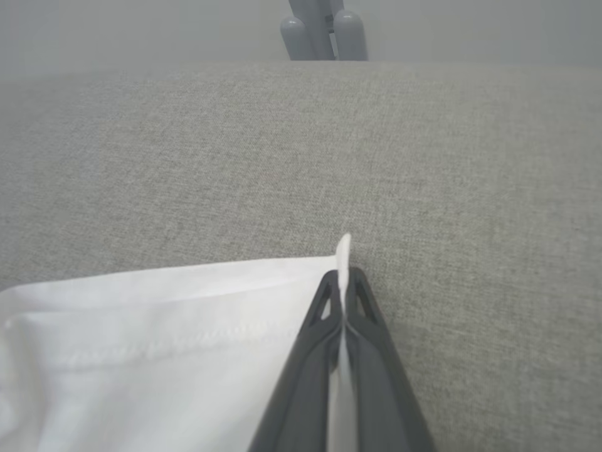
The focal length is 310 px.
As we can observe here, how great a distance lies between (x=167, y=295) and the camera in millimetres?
125

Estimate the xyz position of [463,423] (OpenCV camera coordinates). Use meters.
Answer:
(0.045, 0.055, 0.081)

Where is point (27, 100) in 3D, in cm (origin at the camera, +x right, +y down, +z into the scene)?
(-22.4, -10.3, 27.0)

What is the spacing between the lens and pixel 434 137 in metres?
0.14

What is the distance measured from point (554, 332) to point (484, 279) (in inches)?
0.98

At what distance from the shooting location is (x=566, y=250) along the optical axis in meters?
0.10

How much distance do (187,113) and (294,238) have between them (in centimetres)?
12.0

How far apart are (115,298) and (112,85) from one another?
19.0 cm

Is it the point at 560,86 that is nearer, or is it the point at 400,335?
the point at 400,335

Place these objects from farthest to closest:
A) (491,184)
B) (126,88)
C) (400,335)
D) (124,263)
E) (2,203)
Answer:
(126,88), (2,203), (124,263), (491,184), (400,335)

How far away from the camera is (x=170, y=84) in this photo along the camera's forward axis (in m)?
0.22

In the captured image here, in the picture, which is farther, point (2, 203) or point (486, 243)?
point (2, 203)

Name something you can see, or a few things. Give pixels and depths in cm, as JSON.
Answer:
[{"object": "bench", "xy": [503, 189], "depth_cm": 11.5}]

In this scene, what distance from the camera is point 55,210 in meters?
0.17

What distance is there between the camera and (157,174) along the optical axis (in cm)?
16.9

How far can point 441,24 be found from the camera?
0.36m

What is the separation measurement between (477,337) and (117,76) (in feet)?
0.97

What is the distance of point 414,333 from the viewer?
9.6 cm
